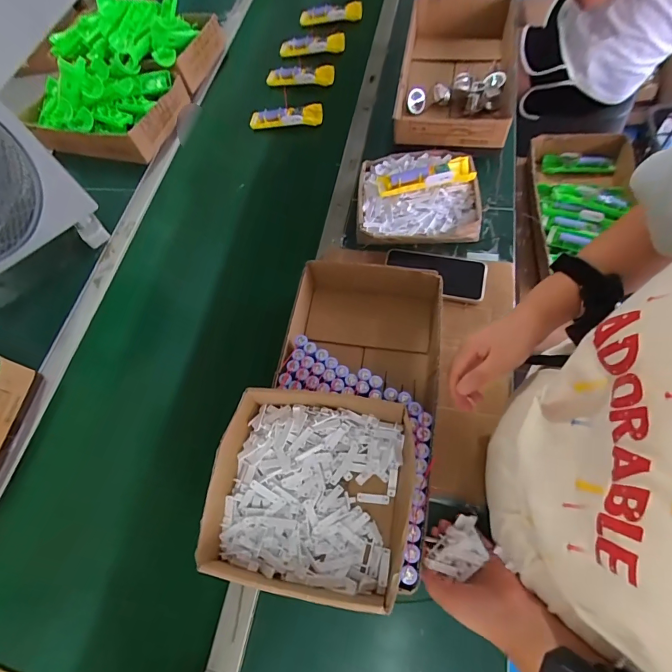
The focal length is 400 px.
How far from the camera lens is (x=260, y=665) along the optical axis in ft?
1.54

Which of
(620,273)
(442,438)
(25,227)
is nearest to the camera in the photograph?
(620,273)

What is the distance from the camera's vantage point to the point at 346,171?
789 millimetres

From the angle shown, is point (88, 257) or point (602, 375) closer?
point (602, 375)

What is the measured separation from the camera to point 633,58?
91.8 cm

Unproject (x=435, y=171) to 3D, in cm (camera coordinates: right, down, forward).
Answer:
(16.8, -27.7, 66.5)

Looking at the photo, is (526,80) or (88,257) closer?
(88,257)

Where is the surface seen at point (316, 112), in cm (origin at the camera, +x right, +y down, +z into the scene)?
(-4.3, -49.2, 87.1)

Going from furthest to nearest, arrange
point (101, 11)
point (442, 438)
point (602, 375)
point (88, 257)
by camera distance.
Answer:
point (101, 11) > point (88, 257) > point (442, 438) > point (602, 375)

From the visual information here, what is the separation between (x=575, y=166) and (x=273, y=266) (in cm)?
89.8

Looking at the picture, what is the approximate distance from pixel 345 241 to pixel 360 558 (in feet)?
1.68

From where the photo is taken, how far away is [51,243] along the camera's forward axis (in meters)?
0.80

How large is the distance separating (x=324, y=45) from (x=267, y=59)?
15.2 cm

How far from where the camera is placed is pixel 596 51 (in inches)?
34.78

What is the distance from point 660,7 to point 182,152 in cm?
107.5

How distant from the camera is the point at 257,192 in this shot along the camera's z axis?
1121 mm

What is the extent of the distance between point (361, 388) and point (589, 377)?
290mm

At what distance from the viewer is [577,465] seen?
286 millimetres

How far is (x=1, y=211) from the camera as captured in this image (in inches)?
27.79

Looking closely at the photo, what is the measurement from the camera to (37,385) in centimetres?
67.1

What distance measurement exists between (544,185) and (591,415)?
0.84 metres

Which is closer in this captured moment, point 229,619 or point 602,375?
point 602,375

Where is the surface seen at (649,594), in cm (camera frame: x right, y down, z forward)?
(15.0, 12.3, 18.9)
